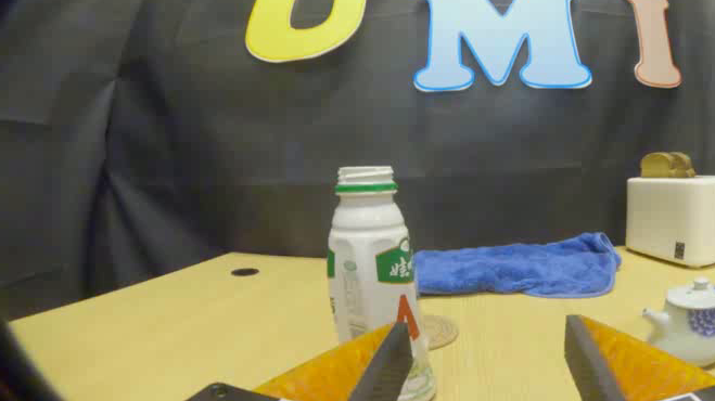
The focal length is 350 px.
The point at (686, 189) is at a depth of 0.37 m.
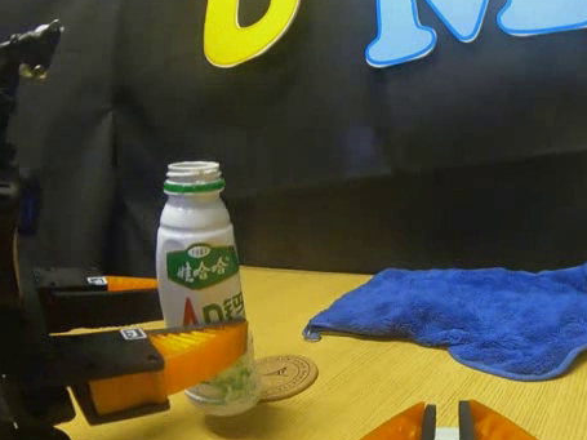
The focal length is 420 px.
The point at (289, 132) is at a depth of 0.72 m.
